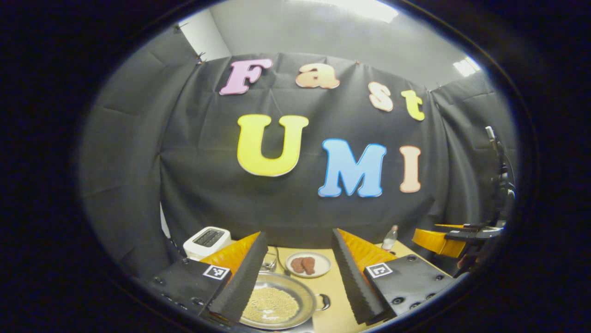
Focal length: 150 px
### What's the as-the-crow-flies distance from pixel column 223, row 158 to pixel column 343, row 262?
1. 2.317 metres
2. 0.773 metres
3. 1.338 metres
2

### camera to pixel column 273, row 88 distance pls
1. 0.750 metres
2. 1.193 metres
3. 0.472 metres
4. 1.897 metres
1

### Work out whether pixel column 280, row 166 or pixel column 343, row 262 is the more distant one.
1. pixel column 343, row 262
2. pixel column 280, row 166
2

### Report the point-to-point distance between pixel column 340, row 227 and pixel column 273, row 88.
1. 1.004 metres
2. 2.176 metres
1

